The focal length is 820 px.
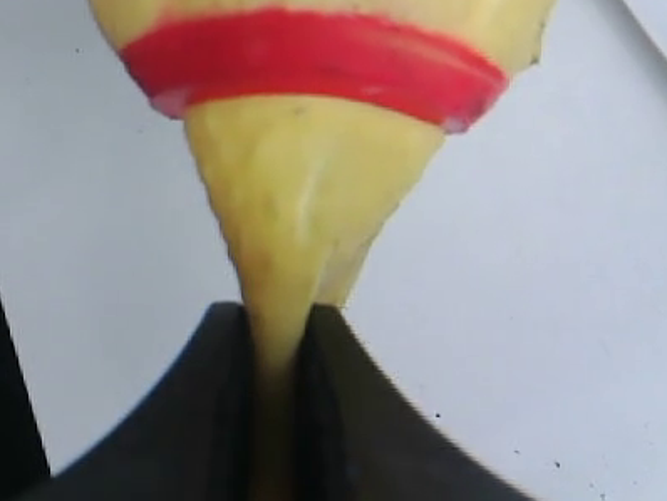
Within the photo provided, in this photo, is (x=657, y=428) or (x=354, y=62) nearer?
(x=354, y=62)

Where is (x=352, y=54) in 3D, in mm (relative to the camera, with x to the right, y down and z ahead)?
(2, -23, 94)

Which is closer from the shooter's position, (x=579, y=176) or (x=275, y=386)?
(x=275, y=386)

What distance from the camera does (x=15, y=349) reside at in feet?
1.221

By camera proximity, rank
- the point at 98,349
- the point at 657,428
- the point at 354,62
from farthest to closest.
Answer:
the point at 98,349 > the point at 657,428 > the point at 354,62

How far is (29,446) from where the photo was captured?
37.8 cm

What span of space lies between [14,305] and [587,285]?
246 mm

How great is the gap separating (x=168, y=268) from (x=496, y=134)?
0.486 feet

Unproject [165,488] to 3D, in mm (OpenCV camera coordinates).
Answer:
(-14, 20, 70)

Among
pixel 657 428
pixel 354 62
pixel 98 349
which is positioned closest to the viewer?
pixel 354 62

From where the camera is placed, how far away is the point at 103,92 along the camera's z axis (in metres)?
0.376

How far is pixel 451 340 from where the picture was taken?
32.1 cm

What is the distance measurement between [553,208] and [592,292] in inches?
1.30

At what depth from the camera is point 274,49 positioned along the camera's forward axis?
9.3 cm

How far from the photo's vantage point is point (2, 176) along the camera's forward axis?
0.385 metres

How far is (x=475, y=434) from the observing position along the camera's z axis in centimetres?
31.5

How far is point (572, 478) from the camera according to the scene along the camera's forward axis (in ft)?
1.001

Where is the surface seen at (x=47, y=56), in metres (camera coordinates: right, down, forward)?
(-0.139, -0.094, 0.387)

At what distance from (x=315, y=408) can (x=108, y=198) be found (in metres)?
0.300

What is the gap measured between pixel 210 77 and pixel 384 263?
238mm

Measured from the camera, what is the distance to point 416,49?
95 millimetres

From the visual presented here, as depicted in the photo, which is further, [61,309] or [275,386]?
[61,309]
